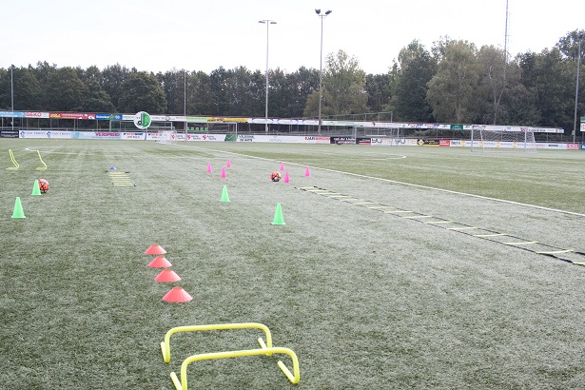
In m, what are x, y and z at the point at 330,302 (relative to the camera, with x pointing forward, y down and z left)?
(4.77, 0.95, -0.33)

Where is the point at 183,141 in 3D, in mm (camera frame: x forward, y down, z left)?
(62844, -6206, 12632)

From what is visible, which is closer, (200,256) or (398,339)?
(398,339)

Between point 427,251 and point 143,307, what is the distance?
149 inches

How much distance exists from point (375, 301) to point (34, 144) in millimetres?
43759

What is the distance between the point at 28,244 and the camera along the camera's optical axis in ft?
22.4

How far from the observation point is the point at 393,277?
562 cm

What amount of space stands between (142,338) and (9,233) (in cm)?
473

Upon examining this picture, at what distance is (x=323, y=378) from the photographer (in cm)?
330

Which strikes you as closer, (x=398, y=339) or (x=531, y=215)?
(x=398, y=339)

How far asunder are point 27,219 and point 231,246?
3.86 m

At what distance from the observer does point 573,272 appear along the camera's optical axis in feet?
19.5

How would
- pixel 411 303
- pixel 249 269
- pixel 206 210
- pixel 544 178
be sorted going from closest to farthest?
1. pixel 411 303
2. pixel 249 269
3. pixel 206 210
4. pixel 544 178

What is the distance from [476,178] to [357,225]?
1168cm

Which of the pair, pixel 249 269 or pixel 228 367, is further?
pixel 249 269

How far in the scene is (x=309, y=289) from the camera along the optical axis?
5.15 meters

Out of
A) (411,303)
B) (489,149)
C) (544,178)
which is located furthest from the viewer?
(489,149)

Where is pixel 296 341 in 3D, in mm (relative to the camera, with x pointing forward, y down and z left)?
(3857, 1035, -27)

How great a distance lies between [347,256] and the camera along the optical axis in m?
6.59

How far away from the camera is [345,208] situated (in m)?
10.8

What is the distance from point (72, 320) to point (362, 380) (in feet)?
7.56

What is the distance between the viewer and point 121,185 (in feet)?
46.3

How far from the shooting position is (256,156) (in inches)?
1216
